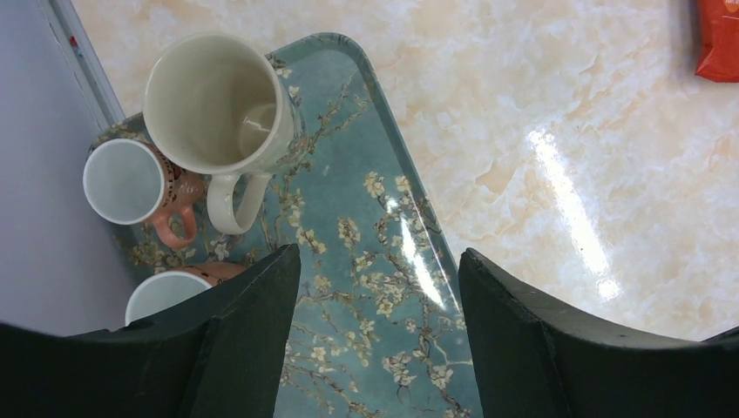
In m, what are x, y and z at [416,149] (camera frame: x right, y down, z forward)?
(0.041, -0.061, 0.385)

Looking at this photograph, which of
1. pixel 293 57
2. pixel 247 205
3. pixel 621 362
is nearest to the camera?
pixel 621 362

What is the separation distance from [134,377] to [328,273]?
338 millimetres

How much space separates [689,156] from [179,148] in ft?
1.545

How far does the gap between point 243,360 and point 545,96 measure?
385 mm

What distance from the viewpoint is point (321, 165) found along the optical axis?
1.253 ft

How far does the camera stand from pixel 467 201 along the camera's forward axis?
386 mm

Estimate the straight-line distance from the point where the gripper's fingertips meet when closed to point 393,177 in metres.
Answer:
0.238

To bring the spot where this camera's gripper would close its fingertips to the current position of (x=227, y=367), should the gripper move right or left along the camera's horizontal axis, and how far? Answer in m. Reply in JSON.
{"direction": "left", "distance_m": 0.031}

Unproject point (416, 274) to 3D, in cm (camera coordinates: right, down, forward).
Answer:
(4.2, 6.7, 38.4)

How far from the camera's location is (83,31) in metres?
0.394

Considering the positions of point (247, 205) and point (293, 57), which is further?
point (293, 57)

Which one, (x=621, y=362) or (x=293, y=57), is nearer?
(x=621, y=362)

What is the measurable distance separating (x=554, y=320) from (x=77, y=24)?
52.1cm

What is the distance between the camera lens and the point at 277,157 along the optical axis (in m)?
0.285

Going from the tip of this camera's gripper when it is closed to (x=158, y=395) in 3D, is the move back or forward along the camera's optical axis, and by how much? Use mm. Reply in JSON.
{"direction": "back", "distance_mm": 92}

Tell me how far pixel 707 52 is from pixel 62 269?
2.003 ft

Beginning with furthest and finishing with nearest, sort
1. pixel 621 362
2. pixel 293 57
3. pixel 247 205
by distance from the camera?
pixel 293 57
pixel 247 205
pixel 621 362

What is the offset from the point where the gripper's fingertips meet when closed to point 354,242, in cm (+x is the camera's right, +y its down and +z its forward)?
(-2.2, 1.5, 23.5)

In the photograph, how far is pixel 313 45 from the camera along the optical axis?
37.2cm

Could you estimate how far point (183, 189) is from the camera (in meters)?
0.329

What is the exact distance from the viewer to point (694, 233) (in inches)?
15.01

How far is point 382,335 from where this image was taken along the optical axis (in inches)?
15.23

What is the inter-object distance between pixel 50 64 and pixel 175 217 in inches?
9.04

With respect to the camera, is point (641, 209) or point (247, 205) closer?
point (247, 205)

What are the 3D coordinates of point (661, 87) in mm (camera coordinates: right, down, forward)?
(289, -123, 377)

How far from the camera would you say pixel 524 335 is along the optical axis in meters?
0.084
